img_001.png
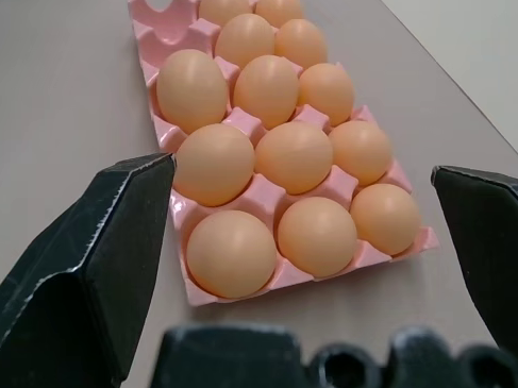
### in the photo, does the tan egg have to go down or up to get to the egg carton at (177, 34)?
up

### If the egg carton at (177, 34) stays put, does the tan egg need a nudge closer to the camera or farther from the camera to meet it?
farther

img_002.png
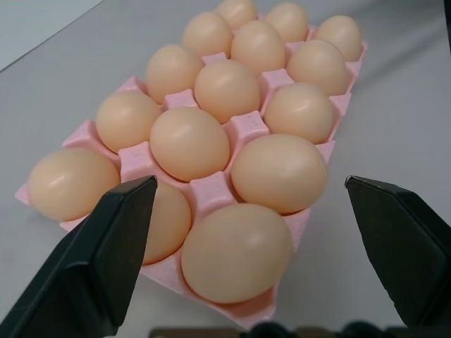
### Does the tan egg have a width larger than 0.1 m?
no

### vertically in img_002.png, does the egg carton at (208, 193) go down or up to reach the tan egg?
down

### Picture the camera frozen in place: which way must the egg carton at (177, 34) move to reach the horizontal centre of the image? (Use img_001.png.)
right

